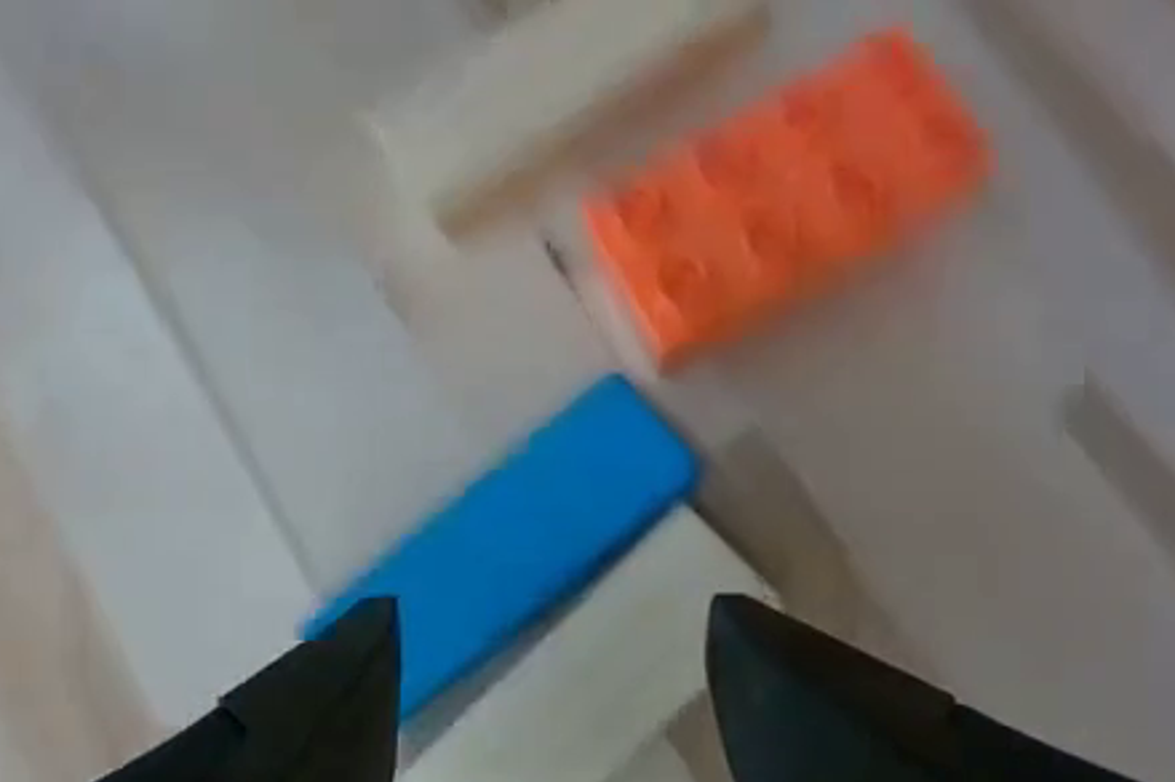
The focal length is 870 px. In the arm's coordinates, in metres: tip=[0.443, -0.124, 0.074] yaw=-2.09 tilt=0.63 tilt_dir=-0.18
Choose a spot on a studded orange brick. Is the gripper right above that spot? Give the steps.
Studded orange brick: pixel (783, 190)
Spot straight below the gripper: (592, 655)
Offset right in the picture ≈ 0.037 m
Offset up in the picture ≈ 0.078 m
Picture right, in the arm's axes = (cos(yaw), sin(yaw)) = (cos(-2.09), sin(-2.09)) = (-0.496, -0.868)
Picture up, in the arm's axes = (-sin(yaw), cos(yaw)) = (0.868, -0.496)
Move = offset right * picture right + offset up * picture up = 0.037 * (-0.496, -0.868) + 0.078 * (0.868, -0.496) = (0.049, -0.071) m
Target = tip + move = (0.443, -0.124) + (0.049, -0.071) = (0.492, -0.195) m
Length of the move = sqrt(0.049^2 + (-0.071)^2) = 0.086 m
Lined up (within 0.02 m)? 0.086 >= 0.02, so no
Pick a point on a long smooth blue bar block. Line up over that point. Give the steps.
Long smooth blue bar block: pixel (508, 543)
Spot straight below the gripper: (592, 655)
Offset right in the picture ≈ -0.014 m
Offset up in the picture ≈ 0.020 m
Picture right, in the arm's axes = (cos(yaw), sin(yaw)) = (cos(-2.09), sin(-2.09)) = (-0.496, -0.868)
Picture up, in the arm's axes = (-sin(yaw), cos(yaw)) = (0.868, -0.496)
Move = offset right * picture right + offset up * picture up = -0.014 * (-0.496, -0.868) + 0.020 * (0.868, -0.496) = (0.024, 0.002) m
Target = tip + move = (0.443, -0.124) + (0.024, 0.002) = (0.467, -0.122) m
Length of the move = sqrt(0.024^2 + 0.002^2) = 0.024 m
Lined up already (within 0.02 m)? 0.024 >= 0.02, so no
